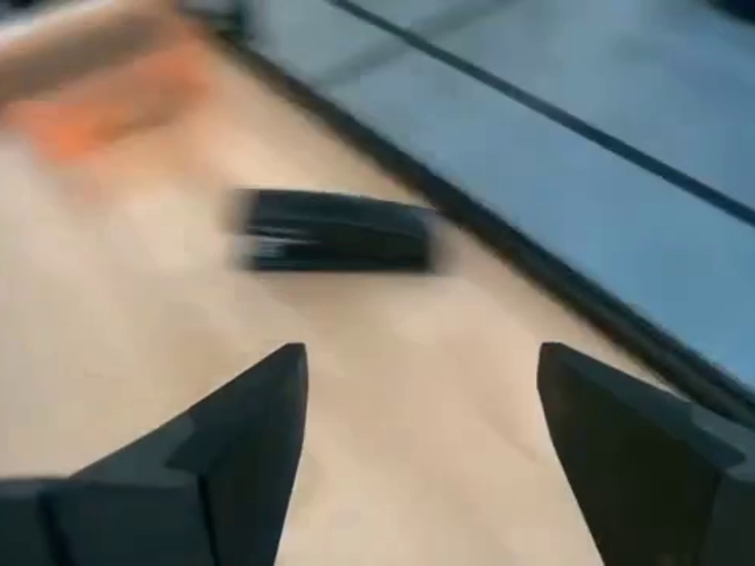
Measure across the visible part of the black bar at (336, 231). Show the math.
True size ≈ 5.8 cm
Edges: (336, 193), (336, 270)
Size in pixels = 270 − 193 = 77 px
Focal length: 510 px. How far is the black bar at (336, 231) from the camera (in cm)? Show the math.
Depth = focal length × true size / size in pixels = 510 × 5.8 / 77 = 38.4 cm
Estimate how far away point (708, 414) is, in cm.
7.4
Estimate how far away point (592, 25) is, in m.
2.108
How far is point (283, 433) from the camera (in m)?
0.086
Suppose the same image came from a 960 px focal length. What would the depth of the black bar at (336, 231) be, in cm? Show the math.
Depth = focal length × true size / size in pixels = 960 × 5.8 / 77 = 72.3 cm
